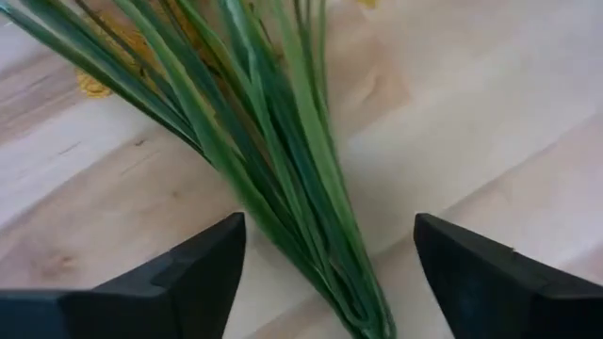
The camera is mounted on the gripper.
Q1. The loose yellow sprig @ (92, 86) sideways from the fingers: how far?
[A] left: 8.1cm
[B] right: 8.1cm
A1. A

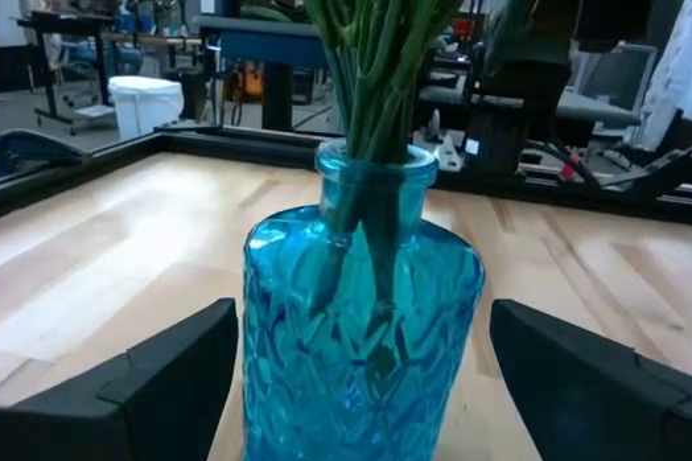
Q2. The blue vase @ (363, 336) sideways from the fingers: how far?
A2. left: 0.2cm

